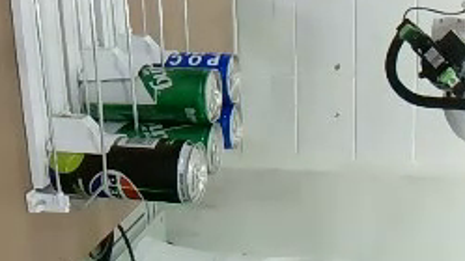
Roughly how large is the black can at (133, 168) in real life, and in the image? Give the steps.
True size ≈ 13.8 cm
Edges: (51, 163), (207, 173)
Apparent size = sqrt((207 - 51)^2 + (173 - 163)^2) = 156 px
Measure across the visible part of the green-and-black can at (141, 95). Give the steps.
True size ≈ 13.1 cm
Edges: (86, 95), (221, 95)
Apparent size = 221 - 86 = 135 px
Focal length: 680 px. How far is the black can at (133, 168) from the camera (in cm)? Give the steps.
Depth = focal length * true size / apparent size = 680 * 13.8 / 156 = 60.2 cm
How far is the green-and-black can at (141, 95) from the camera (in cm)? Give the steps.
Depth = focal length * true size / apparent size = 680 * 13.1 / 135 = 66.0 cm
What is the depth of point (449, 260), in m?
1.971
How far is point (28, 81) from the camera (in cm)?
57.4
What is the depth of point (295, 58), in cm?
209.0
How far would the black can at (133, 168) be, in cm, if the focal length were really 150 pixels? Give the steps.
Depth = focal length * true size / apparent size = 150 * 13.8 / 156 = 13.3 cm
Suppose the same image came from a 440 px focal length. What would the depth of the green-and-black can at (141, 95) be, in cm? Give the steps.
Depth = focal length * true size / apparent size = 440 * 13.1 / 135 = 42.7 cm
